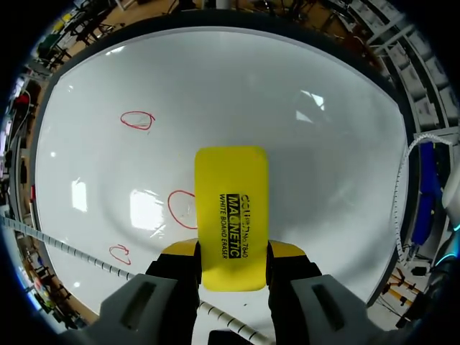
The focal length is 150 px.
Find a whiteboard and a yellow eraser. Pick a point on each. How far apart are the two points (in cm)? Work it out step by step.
Whiteboard: at (200, 88), depth ≈ 13.6 cm
Yellow eraser: at (231, 174), depth ≈ 9.0 cm
Difference across the image ≈ 9.6 cm
Depth difference = 13.6 − 9.0 = 4.6 cm
Distance = √(difference across the image² + depth difference²) = √(9.6² + 4.6²) = 10.6 cm
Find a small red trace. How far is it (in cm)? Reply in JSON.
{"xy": [147, 118], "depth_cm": 13.3}
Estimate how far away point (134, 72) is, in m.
0.130
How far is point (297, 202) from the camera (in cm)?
14.3
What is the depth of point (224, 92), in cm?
13.7
